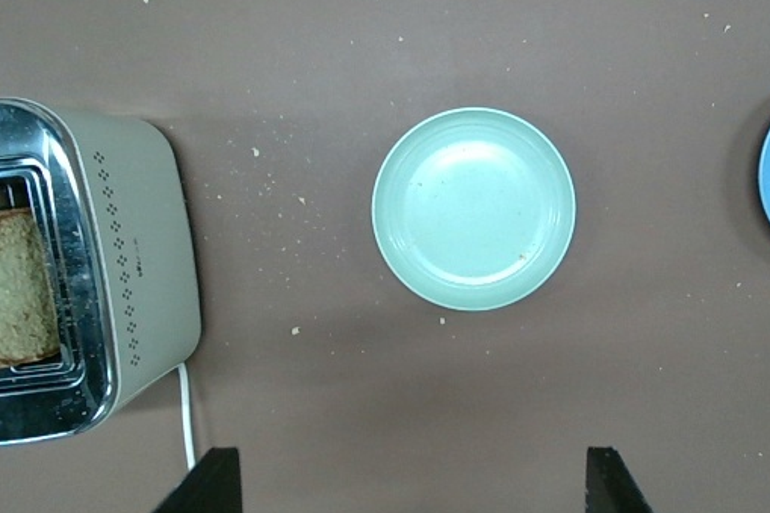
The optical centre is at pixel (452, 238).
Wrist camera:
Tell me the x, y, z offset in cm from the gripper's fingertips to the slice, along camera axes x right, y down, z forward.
(-30.3, -1.8, 24.7)

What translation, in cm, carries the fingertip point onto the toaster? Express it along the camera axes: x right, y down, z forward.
(-25.1, -10.6, 26.3)

